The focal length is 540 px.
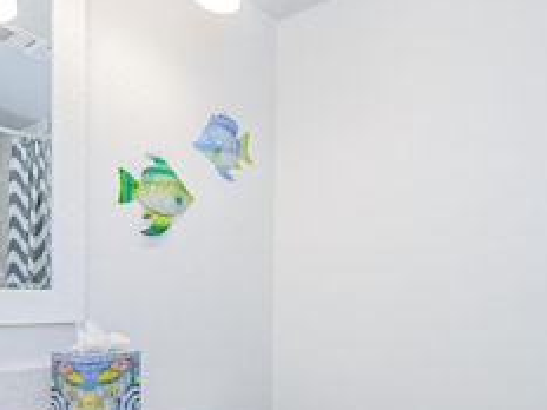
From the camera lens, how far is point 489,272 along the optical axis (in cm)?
145

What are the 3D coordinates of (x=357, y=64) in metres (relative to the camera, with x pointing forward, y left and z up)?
(1.81, -0.26, 0.42)

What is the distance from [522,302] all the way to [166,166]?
1015mm

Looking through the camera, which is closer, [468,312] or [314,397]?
[468,312]

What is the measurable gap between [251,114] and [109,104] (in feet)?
1.86

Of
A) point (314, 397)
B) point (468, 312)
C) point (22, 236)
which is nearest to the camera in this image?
point (22, 236)

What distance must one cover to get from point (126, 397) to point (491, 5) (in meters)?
1.38

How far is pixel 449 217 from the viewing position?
5.07 ft

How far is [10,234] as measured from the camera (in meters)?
1.18

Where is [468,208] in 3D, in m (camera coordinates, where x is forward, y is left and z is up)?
(1.52, -0.53, -0.03)

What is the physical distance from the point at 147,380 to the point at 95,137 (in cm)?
64

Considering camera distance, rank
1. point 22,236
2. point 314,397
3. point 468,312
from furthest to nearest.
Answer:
point 314,397, point 468,312, point 22,236

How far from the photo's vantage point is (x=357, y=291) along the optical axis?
1687 millimetres

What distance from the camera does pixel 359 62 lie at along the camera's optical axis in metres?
1.81

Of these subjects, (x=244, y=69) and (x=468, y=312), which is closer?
(x=468, y=312)

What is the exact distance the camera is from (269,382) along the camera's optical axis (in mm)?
1823

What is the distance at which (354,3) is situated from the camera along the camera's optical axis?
1845 mm

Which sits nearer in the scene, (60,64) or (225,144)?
(60,64)

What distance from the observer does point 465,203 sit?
1526 millimetres

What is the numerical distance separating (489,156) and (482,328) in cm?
46

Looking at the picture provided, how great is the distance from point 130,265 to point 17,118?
17.1 inches

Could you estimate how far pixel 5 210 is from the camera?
118 cm

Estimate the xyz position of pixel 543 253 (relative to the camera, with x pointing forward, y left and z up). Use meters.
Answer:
(1.38, -0.68, -0.14)
